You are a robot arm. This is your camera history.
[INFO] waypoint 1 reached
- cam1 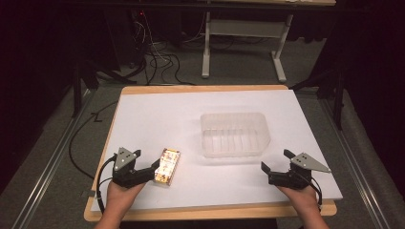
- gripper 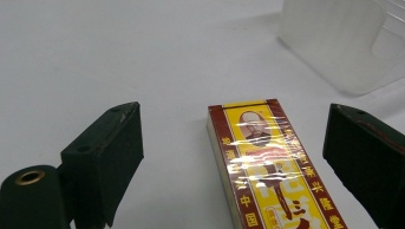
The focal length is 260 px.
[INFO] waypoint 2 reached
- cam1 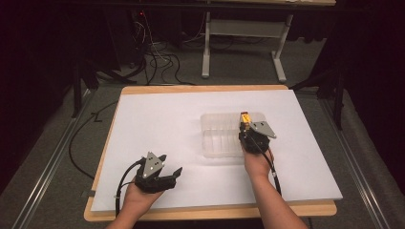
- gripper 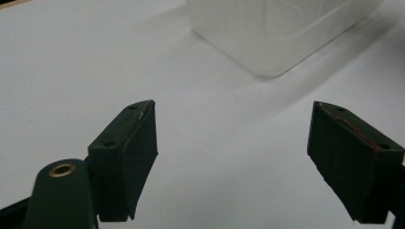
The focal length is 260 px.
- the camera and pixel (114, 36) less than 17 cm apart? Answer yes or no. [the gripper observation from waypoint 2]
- no
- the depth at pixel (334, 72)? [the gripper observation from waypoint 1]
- 25.0 cm
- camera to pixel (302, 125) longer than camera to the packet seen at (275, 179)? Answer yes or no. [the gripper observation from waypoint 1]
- yes
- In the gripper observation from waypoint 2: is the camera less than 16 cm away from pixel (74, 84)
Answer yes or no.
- no
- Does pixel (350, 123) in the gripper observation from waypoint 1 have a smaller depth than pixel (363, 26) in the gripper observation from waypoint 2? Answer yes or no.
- yes
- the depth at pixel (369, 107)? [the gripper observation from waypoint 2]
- 21.5 cm
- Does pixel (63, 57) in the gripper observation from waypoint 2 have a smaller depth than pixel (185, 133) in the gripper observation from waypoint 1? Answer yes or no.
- no
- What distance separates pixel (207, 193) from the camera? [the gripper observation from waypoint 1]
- 18.0 cm
